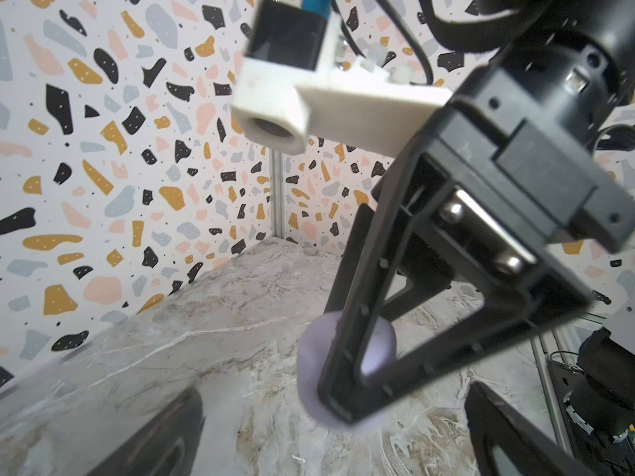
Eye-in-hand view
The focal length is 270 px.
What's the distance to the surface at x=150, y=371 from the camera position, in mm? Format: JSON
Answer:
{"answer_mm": 425}
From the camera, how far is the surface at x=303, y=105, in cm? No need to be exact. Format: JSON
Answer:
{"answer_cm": 11}
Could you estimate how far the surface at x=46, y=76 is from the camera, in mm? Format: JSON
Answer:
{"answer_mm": 396}
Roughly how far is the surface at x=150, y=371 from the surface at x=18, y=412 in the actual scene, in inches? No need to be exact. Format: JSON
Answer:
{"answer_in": 6}
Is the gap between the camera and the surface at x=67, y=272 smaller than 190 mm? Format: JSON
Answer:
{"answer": false}
